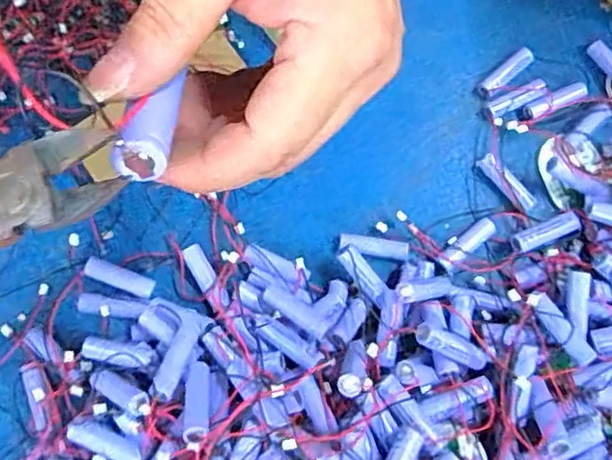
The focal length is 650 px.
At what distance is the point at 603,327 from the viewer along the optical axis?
0.448 meters

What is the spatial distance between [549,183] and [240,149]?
1.279 ft

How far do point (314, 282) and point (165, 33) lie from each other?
1.072 feet

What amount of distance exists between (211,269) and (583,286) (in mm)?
252

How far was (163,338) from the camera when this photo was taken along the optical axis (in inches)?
17.24

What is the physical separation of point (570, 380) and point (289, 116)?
34.2cm

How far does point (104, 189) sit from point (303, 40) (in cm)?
5.9

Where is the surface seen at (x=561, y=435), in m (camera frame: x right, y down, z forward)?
(0.149, 0.117, 0.404)

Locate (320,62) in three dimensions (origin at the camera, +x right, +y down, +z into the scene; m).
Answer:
(0.003, -0.041, 0.154)

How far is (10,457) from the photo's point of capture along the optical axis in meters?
0.445

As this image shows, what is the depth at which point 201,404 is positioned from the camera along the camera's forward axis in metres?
0.396

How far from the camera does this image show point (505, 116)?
49.8 centimetres

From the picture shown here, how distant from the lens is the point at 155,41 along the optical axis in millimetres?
161

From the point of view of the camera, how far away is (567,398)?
16.87 inches

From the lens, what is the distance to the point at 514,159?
49.8cm

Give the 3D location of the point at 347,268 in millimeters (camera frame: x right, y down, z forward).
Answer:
(29, 24, 466)

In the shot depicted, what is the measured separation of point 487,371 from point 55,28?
0.401 m

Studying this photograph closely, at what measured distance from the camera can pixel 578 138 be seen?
49.7cm
